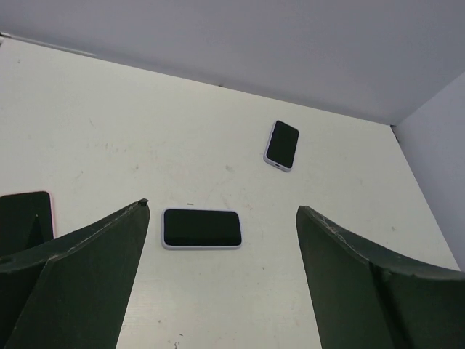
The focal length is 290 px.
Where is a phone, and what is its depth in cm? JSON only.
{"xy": [281, 145], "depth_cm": 70.5}
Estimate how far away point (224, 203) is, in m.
0.579
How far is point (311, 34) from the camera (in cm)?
67.5
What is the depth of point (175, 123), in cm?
64.2
